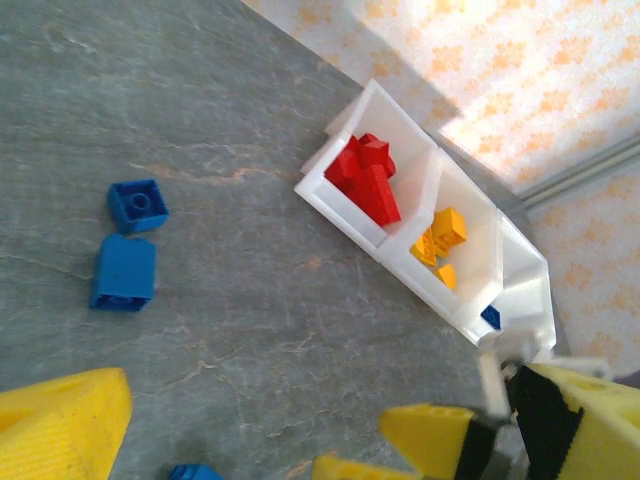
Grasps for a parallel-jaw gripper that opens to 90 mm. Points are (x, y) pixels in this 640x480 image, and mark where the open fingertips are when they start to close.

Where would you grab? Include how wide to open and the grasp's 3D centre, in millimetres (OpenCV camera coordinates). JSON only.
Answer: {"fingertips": [[73, 272], [160, 282]], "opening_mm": 55, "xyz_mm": [-132, 25, 265]}

